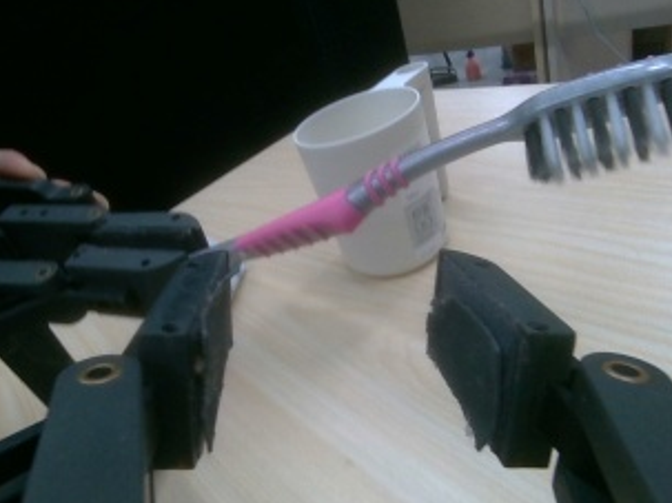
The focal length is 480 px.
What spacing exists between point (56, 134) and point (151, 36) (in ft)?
1.15

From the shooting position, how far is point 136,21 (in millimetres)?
1166

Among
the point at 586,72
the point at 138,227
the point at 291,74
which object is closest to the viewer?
the point at 138,227

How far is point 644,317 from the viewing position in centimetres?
23.0

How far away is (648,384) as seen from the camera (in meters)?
0.07

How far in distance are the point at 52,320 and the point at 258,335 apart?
16.6 centimetres

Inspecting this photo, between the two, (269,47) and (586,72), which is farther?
(586,72)

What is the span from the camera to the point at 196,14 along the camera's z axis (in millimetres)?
1263

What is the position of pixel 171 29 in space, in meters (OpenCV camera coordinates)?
(-0.432, -0.583, 1.230)

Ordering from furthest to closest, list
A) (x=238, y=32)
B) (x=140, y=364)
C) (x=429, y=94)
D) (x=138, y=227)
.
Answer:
(x=238, y=32) → (x=429, y=94) → (x=138, y=227) → (x=140, y=364)

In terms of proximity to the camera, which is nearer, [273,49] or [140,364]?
[140,364]

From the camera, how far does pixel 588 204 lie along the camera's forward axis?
1.016ft

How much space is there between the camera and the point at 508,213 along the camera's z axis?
32.8cm

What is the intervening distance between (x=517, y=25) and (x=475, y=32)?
15.3 cm

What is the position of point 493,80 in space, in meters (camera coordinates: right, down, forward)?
(0.728, -0.797, 2.329)

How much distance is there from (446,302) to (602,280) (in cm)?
19.8

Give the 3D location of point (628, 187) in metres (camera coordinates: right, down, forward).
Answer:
(0.178, -0.039, 0.313)

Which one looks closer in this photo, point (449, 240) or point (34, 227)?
point (34, 227)

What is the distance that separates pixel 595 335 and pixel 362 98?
18.6cm

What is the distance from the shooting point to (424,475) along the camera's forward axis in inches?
7.74

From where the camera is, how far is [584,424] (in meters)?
0.07

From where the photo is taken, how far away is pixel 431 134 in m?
0.34

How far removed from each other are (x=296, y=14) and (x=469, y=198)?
1304 mm
